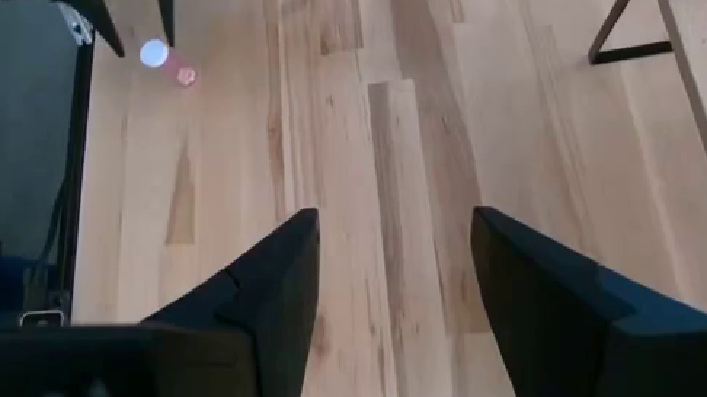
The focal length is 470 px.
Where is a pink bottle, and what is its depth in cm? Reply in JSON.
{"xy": [156, 55], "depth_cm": 44.3}
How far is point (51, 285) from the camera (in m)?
0.464
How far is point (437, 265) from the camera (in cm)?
39.5
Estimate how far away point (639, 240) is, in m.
0.367
